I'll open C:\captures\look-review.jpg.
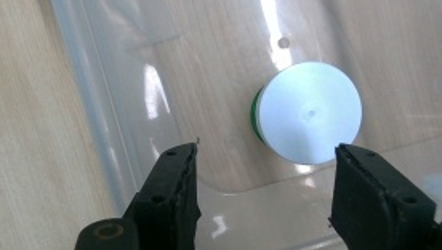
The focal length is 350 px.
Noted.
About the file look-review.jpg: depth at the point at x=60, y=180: 8 inches
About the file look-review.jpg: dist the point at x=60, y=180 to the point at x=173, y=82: 3 inches
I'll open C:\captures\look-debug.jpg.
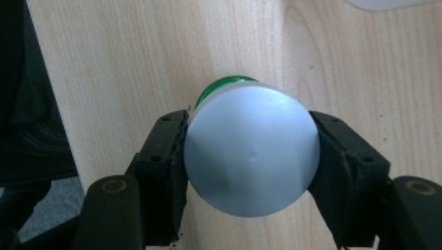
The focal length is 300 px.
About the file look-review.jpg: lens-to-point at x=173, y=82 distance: 8 inches
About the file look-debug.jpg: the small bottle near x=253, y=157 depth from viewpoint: 3 inches
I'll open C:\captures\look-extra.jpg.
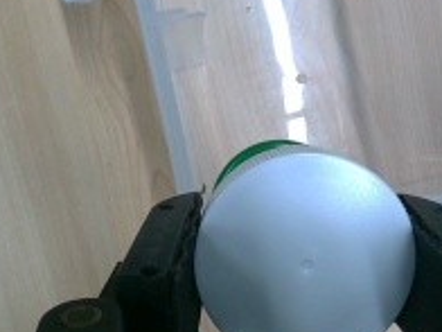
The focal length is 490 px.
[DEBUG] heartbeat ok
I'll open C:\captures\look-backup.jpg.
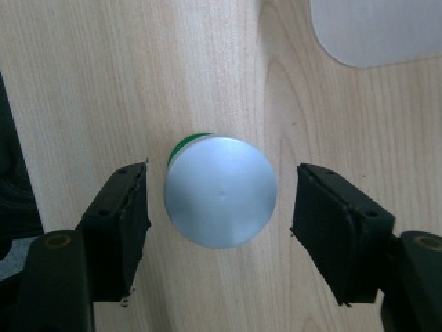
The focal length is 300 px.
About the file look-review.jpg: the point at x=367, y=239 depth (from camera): 3 inches
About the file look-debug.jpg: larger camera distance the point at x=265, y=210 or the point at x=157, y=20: the point at x=157, y=20
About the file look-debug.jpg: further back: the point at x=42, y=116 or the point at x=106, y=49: the point at x=42, y=116
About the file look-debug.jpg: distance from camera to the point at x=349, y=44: 6 inches
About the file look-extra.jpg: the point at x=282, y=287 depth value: 3 inches
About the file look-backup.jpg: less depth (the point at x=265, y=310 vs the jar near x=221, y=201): the jar near x=221, y=201
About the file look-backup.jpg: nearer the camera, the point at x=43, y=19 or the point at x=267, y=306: the point at x=43, y=19
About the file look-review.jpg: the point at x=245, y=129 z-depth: 8 inches
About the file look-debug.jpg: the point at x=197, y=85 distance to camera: 7 inches
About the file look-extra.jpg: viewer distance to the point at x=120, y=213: 11 inches
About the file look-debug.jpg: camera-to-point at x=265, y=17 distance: 6 inches
